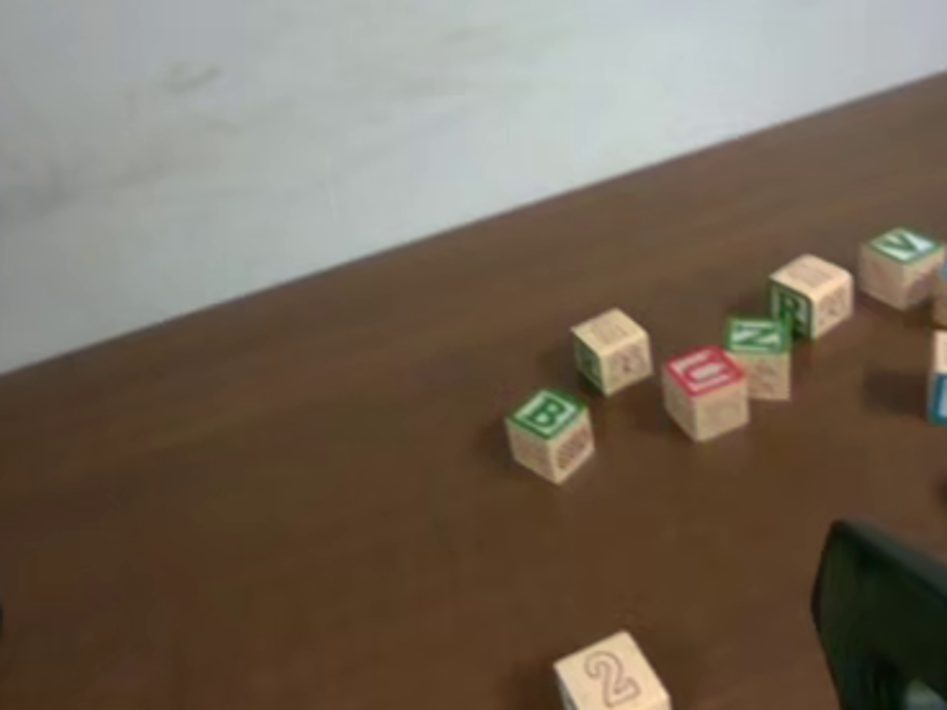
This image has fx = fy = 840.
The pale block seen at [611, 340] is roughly 4.2 centimeters across.
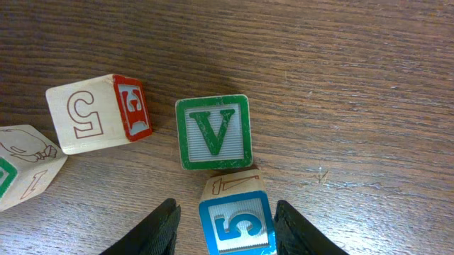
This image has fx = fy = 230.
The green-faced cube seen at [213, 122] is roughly 2.9 centimeters across.
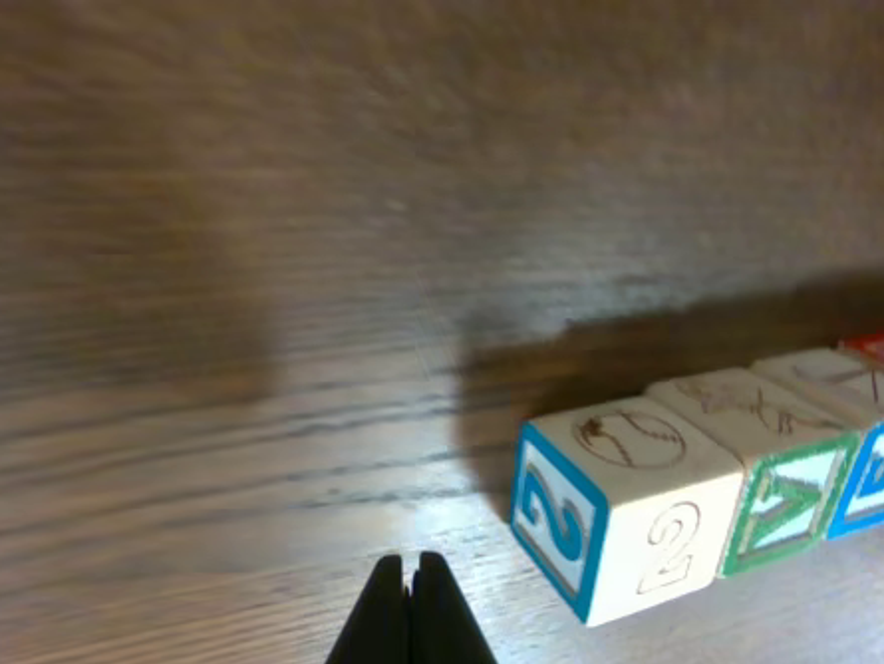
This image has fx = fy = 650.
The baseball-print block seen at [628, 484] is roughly 4.5 centimeters across.
